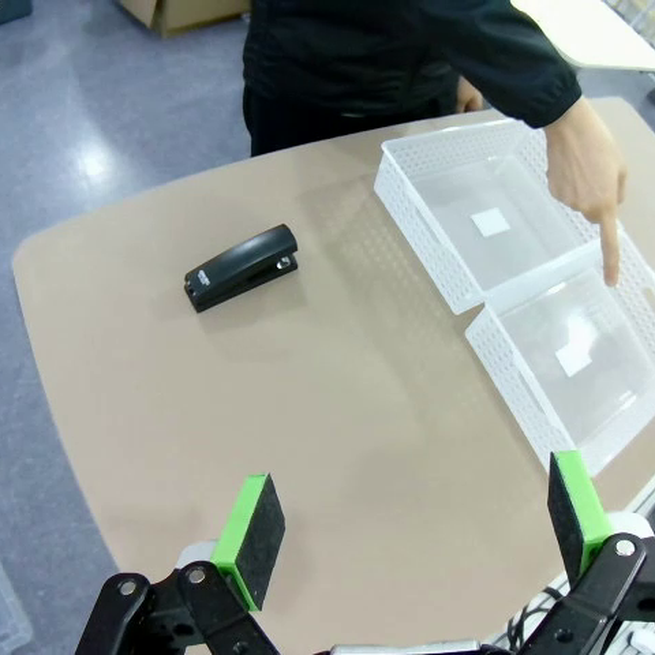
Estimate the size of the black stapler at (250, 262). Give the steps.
True size ~ 11.9 cm
Endpoints: (186, 293), (296, 242)
Size in pixels = sqrt((296 - 186)**2 + (293 - 242)**2) = 121 px
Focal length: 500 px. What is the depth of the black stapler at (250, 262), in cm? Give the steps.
Distance from the camera = focal length * true size / size in pixels = 500 * 11.9 / 121 = 49.2 cm
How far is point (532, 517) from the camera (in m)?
0.50
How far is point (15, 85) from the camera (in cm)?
153.3
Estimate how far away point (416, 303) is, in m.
0.56
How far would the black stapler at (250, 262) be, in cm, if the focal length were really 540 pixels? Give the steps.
Distance from the camera = focal length * true size / size in pixels = 540 * 11.9 / 121 = 53.1 cm
